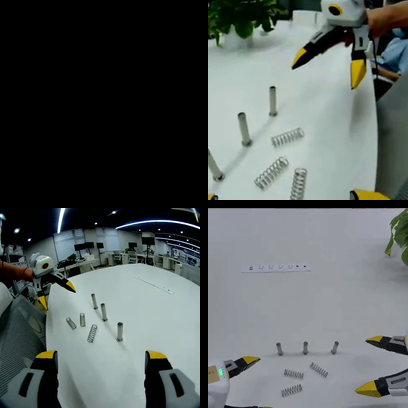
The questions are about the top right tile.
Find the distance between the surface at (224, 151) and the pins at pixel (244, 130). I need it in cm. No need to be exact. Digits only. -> 5
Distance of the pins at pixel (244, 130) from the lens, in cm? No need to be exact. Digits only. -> 21
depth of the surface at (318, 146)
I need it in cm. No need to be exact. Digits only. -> 25
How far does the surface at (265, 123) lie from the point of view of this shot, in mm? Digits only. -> 279
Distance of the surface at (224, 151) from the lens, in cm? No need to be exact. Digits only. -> 21
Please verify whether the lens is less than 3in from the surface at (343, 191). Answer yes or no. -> no
